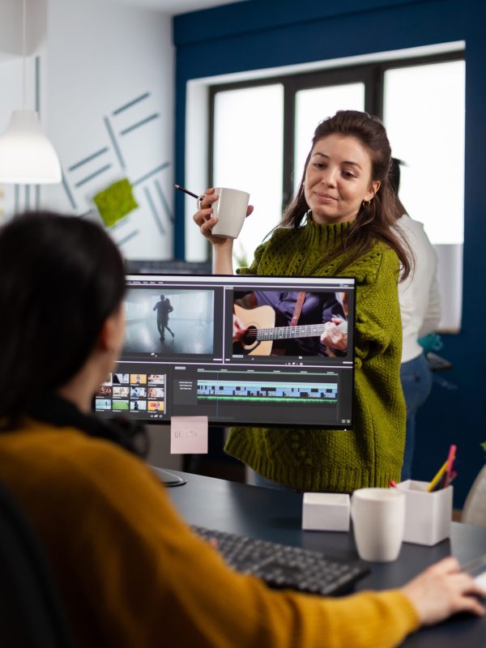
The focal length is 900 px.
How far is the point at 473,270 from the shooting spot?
416 centimetres

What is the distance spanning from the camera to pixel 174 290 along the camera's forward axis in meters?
1.78

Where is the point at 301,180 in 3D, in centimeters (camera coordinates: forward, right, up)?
(206, 13, 33)

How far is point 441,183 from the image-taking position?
14.4 feet

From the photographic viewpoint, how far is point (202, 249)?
5.61m

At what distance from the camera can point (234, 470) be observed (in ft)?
16.3

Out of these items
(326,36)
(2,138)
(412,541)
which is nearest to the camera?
(412,541)

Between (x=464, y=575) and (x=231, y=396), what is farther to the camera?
(x=231, y=396)

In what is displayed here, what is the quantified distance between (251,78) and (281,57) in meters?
0.35

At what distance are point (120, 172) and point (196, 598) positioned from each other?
4590 mm

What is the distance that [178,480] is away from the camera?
70.6 inches

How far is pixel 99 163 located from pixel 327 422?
369 centimetres

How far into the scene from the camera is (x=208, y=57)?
529 centimetres

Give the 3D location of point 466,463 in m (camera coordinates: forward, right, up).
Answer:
(4.20, 1.03, -0.65)

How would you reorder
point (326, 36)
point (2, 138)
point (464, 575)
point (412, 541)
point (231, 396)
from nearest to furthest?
point (464, 575) < point (412, 541) < point (231, 396) < point (2, 138) < point (326, 36)

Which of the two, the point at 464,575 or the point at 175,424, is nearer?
the point at 464,575

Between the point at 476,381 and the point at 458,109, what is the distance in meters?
1.30

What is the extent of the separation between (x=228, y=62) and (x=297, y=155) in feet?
2.27

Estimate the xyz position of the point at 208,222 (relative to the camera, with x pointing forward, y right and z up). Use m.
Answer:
(1.97, -0.07, 0.22)

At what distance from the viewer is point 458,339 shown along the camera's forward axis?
423 centimetres

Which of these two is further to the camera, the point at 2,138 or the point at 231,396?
the point at 2,138

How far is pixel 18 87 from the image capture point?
4.94 meters

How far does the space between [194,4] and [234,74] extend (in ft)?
1.49
